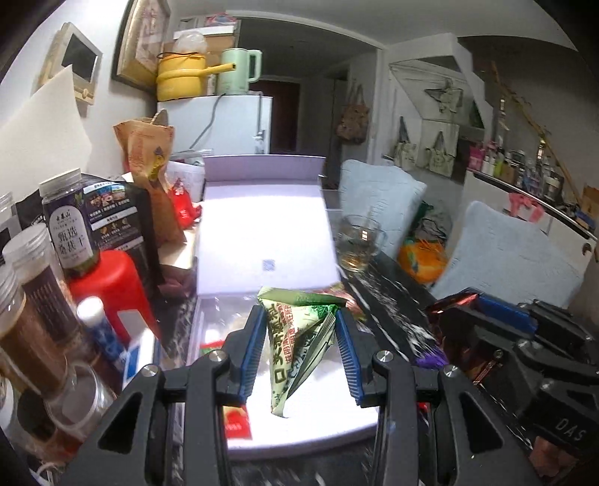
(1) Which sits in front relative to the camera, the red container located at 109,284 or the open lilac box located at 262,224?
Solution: the red container
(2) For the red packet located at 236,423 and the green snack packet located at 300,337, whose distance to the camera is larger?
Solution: the red packet
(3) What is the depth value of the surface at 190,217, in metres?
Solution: 0.429 metres
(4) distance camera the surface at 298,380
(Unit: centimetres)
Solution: 9.7 centimetres
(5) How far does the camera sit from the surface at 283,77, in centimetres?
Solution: 296.1 centimetres
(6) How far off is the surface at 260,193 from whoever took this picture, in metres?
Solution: 0.407 metres
